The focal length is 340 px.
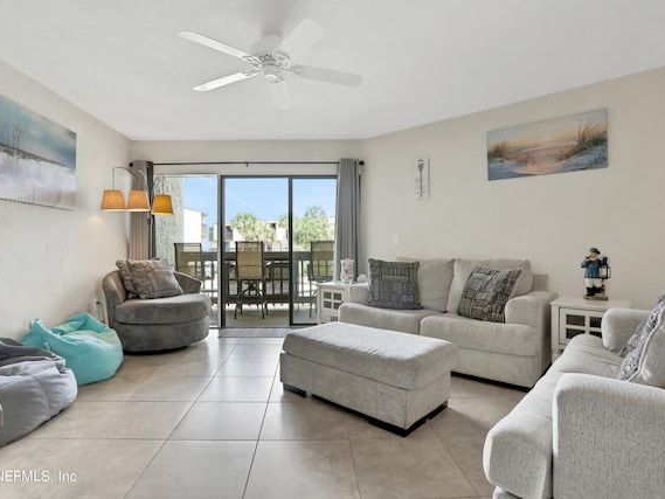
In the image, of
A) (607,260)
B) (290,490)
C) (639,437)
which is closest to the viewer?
(639,437)

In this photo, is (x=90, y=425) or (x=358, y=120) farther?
(x=358, y=120)

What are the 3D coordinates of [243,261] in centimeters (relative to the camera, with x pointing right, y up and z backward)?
(-132, -17, -501)

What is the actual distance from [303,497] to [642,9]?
3.29 m

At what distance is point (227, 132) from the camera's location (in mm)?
4340

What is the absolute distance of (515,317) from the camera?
9.10 feet

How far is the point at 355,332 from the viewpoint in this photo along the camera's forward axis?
258 cm

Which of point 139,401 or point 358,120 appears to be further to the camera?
point 358,120

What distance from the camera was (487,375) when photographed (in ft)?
9.19

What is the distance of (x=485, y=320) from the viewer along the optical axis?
2.97 metres

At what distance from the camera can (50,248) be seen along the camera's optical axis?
314cm

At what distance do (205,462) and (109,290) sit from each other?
254 centimetres

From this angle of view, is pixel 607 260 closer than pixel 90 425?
No

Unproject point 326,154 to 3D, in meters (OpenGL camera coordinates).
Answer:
(-0.09, 1.30, -4.71)

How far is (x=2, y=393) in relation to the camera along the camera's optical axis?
1.85 metres

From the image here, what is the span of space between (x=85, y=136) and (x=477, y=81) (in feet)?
13.2

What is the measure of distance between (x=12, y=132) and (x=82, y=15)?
4.27 feet

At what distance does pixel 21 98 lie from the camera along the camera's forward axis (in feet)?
9.11

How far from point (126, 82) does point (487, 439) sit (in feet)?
11.7

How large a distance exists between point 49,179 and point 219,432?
2813 mm

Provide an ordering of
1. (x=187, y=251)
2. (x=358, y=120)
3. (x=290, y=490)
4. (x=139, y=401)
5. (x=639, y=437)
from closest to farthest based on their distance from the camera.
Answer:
(x=639, y=437) < (x=290, y=490) < (x=139, y=401) < (x=358, y=120) < (x=187, y=251)

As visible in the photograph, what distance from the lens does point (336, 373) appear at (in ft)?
7.46

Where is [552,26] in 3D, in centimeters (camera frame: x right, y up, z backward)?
(142, 144, -226)
